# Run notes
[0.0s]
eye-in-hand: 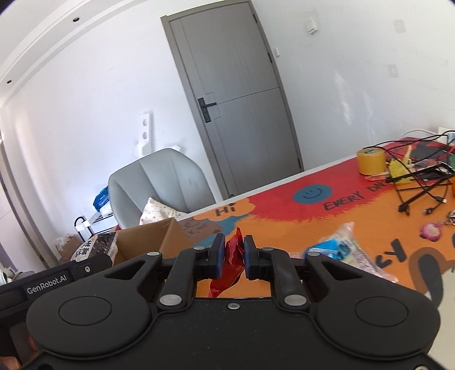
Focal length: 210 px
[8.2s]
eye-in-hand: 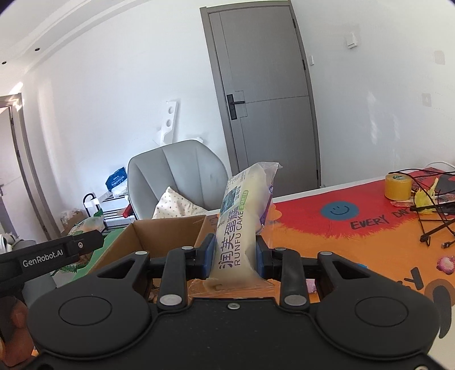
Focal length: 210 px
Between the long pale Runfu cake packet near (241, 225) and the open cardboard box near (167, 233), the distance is 25.9 cm.
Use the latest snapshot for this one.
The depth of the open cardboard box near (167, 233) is 35.0 cm.
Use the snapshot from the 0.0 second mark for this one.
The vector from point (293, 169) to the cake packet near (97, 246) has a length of 204.7 cm.
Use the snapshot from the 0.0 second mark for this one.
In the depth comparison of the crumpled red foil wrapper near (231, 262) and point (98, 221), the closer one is the crumpled red foil wrapper near (231, 262).
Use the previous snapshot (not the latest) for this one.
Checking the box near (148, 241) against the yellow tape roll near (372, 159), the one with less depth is the box.
